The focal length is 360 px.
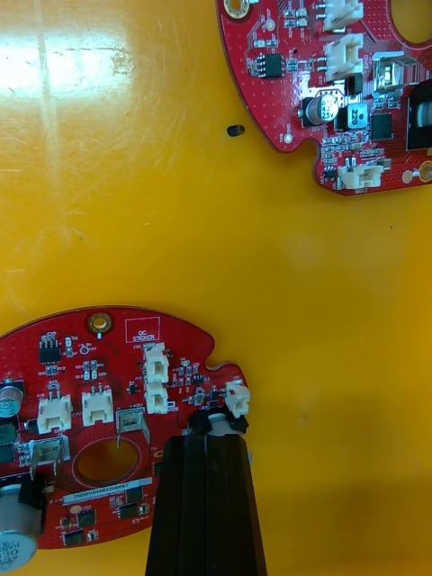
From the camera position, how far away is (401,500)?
146mm

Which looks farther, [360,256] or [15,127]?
[360,256]

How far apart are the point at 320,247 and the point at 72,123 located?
0.265ft

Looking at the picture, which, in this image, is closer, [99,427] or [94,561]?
[99,427]

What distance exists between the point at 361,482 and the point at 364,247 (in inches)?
3.82

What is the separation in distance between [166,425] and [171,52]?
0.356 feet

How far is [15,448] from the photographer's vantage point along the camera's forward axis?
100 millimetres

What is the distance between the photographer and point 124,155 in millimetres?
98

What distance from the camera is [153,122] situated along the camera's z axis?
9.7cm

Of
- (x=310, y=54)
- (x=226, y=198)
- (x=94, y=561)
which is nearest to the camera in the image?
(x=310, y=54)

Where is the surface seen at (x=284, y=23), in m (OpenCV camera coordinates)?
(0.018, -0.059, 0.081)

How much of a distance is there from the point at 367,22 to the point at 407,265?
0.07 m

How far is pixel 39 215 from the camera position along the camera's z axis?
99mm

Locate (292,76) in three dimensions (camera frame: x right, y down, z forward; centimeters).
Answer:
(2.0, -4.9, 8.5)

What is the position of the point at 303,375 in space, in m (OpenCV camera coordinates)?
(0.034, 0.034, 0.124)

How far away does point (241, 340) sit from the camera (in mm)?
117

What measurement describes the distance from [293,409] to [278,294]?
4.5 centimetres

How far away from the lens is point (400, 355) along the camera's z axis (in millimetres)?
126

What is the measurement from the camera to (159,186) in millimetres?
101

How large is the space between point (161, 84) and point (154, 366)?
0.08 meters

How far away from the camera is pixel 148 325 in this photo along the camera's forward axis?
104 millimetres

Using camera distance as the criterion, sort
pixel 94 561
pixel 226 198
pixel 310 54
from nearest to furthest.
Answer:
pixel 310 54, pixel 226 198, pixel 94 561

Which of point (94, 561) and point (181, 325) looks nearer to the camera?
point (181, 325)
